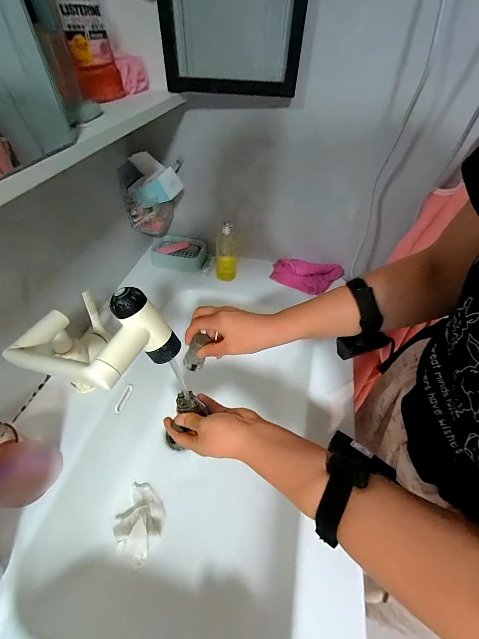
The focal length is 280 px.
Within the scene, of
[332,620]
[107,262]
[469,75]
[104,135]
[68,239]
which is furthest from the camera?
[107,262]

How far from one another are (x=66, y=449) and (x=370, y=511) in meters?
0.429

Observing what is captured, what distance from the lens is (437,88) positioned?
1.295 ft

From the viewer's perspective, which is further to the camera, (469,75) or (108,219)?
(108,219)

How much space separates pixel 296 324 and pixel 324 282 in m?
0.306

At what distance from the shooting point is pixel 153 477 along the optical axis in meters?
0.497

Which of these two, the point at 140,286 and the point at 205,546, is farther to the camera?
the point at 140,286

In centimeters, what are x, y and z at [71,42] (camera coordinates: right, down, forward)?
(-20.0, -33.0, 31.9)

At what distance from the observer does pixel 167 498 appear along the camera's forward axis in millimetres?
479

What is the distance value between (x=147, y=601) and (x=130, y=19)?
840 mm

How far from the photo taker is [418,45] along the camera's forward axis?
0.345 meters

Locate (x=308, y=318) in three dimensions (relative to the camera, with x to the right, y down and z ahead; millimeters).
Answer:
(89, -2, 361)

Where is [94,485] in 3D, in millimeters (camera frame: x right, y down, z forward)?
(-229, 262, 449)

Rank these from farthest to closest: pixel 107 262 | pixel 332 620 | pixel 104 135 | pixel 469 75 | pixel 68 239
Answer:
1. pixel 107 262
2. pixel 68 239
3. pixel 469 75
4. pixel 332 620
5. pixel 104 135

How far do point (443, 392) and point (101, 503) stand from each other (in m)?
0.497

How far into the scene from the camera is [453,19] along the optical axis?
0.335 meters

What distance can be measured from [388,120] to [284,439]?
1.643 feet

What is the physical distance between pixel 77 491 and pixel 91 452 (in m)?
0.055

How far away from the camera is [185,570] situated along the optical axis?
0.400 metres

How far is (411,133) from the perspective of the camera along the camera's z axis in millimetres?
440

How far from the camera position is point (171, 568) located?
40.1 cm

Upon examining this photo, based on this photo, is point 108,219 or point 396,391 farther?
point 108,219

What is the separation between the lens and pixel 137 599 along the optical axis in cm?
35.9
